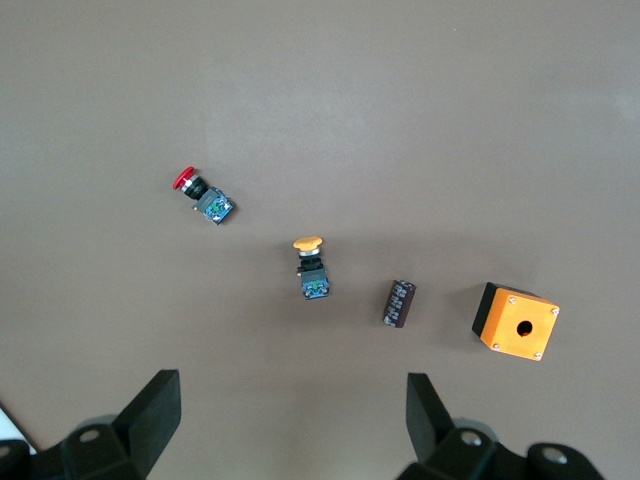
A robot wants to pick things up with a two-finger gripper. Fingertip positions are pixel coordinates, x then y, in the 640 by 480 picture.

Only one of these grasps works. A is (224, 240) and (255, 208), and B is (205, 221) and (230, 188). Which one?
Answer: B

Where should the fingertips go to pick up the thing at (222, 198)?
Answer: [[200, 190], [235, 220]]

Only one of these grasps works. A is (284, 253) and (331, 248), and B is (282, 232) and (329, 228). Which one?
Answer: A

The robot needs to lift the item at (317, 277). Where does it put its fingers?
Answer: [[290, 270], [331, 263]]

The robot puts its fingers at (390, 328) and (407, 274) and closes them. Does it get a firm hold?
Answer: Yes

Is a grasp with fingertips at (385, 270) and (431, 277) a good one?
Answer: No

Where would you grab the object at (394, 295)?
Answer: [[382, 297], [413, 305]]

